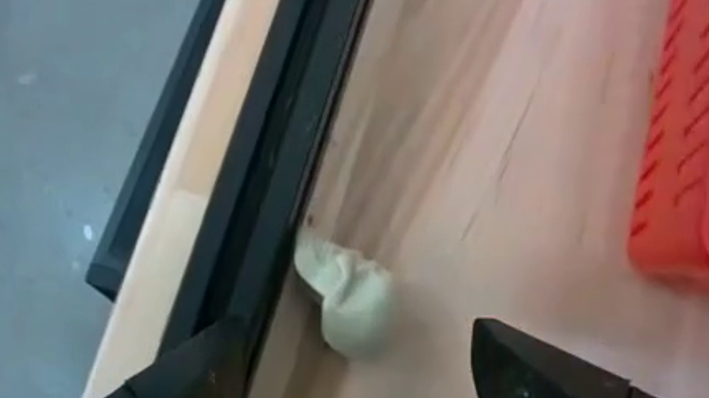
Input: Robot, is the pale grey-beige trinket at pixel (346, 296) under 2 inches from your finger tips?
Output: Yes
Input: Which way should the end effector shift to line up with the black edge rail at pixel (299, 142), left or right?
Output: Left
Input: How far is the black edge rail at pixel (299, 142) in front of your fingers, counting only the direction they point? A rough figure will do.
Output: Roughly 3 centimetres
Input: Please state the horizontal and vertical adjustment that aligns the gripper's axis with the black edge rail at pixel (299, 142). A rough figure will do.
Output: Left: 1 centimetre, up: 4 centimetres
